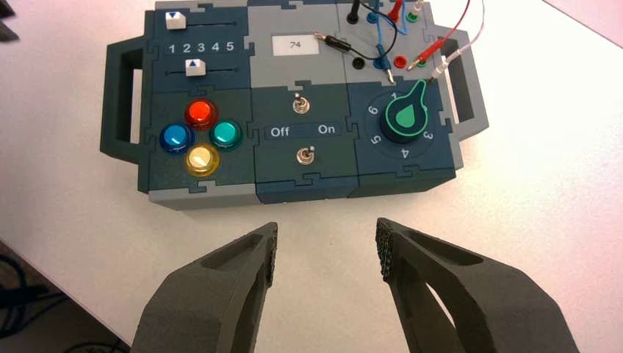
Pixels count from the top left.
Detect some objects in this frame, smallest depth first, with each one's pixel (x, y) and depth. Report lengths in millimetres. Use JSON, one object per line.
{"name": "modular control panel box", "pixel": [217, 103], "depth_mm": 310}
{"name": "black banana plug cable", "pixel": [333, 42], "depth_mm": 328}

